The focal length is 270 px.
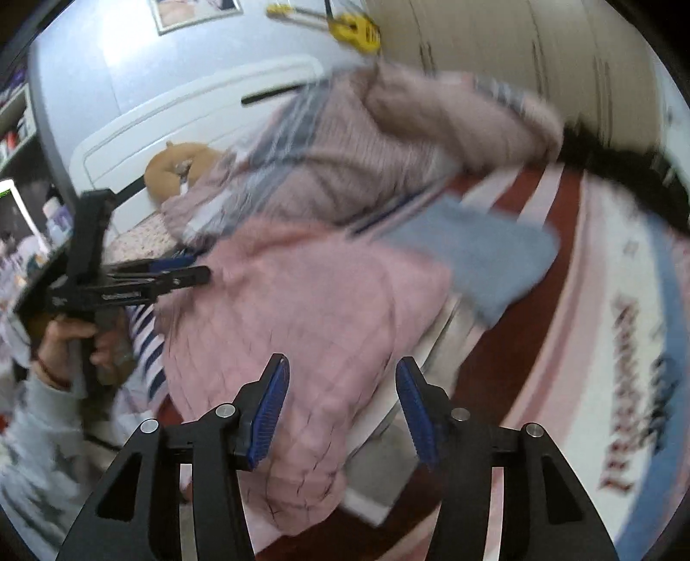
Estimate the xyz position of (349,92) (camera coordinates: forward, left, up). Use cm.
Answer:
(43.2, -2.2, 41.4)

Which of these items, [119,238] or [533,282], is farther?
[119,238]

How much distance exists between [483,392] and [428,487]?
0.109 meters

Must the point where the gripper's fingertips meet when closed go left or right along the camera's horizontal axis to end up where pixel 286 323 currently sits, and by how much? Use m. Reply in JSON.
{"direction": "left", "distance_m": 0.038}

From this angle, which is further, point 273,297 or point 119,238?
point 119,238

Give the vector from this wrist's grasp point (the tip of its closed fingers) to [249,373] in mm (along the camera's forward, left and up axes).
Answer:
(30, 59, -15)

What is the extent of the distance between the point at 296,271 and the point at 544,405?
0.275 meters

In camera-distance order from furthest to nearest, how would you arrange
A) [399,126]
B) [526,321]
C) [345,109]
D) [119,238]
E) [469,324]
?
[119,238] → [399,126] → [345,109] → [526,321] → [469,324]

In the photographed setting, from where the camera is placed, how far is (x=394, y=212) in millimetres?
578

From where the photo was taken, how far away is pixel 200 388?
0.163 metres

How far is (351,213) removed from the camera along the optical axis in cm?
56.5

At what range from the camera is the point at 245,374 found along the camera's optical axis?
0.160 metres

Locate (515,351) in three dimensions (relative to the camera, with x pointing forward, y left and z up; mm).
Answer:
(244, -197, -63)

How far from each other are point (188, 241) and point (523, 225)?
2.532 ft

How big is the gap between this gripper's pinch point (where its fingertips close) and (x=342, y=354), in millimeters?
18

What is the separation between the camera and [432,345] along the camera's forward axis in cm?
17.7

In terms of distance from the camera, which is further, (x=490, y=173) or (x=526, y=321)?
(x=490, y=173)

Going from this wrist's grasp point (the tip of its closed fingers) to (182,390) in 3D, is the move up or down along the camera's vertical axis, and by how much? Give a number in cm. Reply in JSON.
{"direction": "down", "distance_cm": 3.7}

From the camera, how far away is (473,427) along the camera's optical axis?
65mm

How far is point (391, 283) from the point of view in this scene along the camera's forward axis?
177mm

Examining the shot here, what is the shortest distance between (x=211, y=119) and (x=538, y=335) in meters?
1.386

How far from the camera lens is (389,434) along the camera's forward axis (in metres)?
0.153

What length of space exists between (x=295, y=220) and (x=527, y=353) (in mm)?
453

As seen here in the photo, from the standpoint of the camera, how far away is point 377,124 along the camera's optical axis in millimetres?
563

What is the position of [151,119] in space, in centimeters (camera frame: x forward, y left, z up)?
(75.0, 82.0, 76.1)

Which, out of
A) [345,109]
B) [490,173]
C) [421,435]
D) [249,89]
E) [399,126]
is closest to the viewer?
[421,435]

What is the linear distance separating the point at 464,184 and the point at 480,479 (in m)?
0.717
